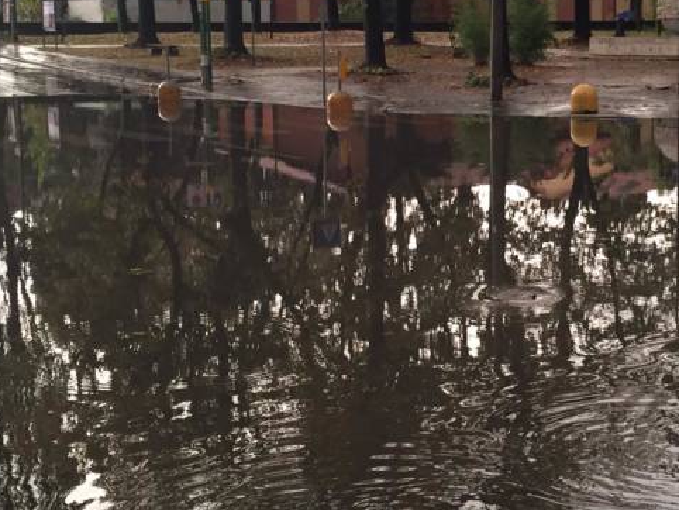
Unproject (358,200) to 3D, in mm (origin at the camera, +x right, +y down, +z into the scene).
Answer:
(211, -598, 14125)

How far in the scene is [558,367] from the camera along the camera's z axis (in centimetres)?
730

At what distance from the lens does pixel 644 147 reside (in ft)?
65.8

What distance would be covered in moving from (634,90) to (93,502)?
2895cm

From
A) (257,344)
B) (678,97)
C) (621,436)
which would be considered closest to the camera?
(621,436)

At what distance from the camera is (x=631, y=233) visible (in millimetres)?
11844

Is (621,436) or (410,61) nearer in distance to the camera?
(621,436)

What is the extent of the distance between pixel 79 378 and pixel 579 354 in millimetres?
2874

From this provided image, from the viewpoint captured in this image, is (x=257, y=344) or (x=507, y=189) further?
(x=507, y=189)

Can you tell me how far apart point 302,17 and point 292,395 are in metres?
66.6

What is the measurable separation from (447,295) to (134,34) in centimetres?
5946

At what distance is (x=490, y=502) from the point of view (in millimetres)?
5279

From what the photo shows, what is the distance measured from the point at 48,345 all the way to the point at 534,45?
3048cm

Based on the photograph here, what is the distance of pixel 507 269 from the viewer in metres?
10.2

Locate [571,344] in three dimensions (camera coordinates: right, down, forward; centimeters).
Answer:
(142, 55, 781)

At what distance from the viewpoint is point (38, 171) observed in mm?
17417

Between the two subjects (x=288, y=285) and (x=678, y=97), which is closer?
(x=288, y=285)

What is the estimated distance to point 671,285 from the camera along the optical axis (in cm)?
947

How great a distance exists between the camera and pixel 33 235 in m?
12.2

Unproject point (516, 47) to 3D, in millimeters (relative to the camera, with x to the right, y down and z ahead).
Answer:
(5114, -6020, 36633)

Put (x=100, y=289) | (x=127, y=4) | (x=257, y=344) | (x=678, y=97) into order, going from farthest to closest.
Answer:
(x=127, y=4), (x=678, y=97), (x=100, y=289), (x=257, y=344)

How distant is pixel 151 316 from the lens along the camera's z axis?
8.86 meters

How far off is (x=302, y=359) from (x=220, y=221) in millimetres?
5354
